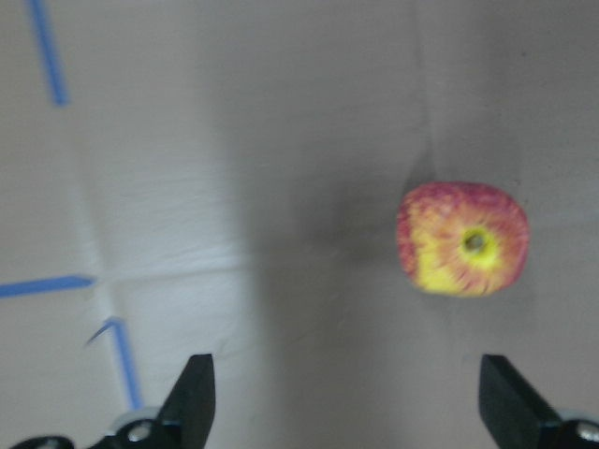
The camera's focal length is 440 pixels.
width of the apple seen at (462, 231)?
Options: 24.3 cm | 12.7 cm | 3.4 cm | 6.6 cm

6.6 cm

